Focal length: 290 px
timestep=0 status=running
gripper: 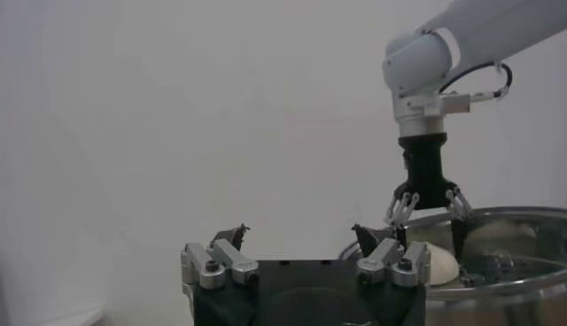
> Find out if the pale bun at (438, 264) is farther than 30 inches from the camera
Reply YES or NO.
NO.
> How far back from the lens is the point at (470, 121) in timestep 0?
About 27.1 inches.
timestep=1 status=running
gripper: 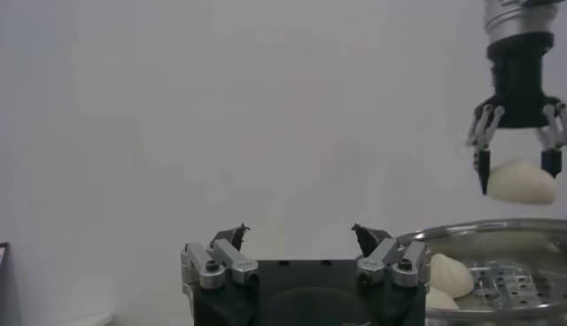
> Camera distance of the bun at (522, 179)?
About 13.4 inches.
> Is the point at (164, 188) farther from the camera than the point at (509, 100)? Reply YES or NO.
YES.
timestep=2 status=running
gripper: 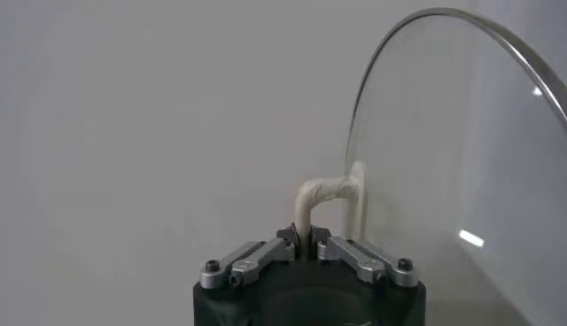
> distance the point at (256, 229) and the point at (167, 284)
About 8.9 inches.
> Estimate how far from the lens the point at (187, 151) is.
About 21.3 inches.
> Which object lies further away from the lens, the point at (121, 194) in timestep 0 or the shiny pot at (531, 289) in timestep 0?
The point at (121, 194) in timestep 0.
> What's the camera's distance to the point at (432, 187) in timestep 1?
About 26.3 inches.
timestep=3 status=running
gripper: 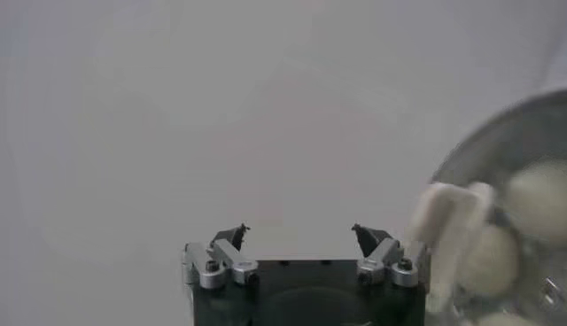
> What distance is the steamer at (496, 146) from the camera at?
About 11.6 inches.
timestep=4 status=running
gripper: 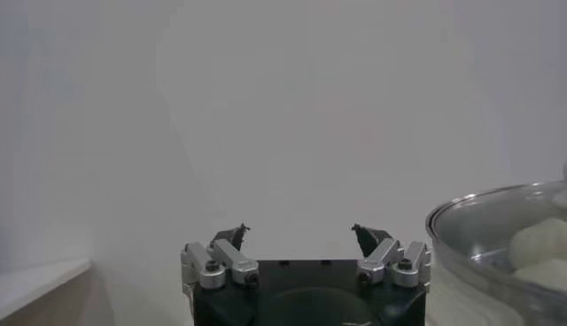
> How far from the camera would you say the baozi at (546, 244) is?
About 11.0 inches.
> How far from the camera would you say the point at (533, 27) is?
About 19.5 inches.
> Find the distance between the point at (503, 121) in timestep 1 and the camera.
About 13.9 inches.
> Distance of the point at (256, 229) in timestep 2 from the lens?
About 22.2 inches.
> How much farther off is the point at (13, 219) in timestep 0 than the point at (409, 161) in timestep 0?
About 10.7 inches.
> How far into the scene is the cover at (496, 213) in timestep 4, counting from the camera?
About 13.0 inches.
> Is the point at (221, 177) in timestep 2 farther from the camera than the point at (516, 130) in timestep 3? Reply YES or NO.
YES.
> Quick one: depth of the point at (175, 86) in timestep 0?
About 27.2 inches.
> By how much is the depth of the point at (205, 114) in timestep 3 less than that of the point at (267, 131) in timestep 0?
5.7 inches.
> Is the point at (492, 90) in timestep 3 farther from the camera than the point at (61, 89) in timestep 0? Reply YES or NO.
NO.
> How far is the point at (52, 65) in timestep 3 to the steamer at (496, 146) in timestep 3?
About 28.6 inches.
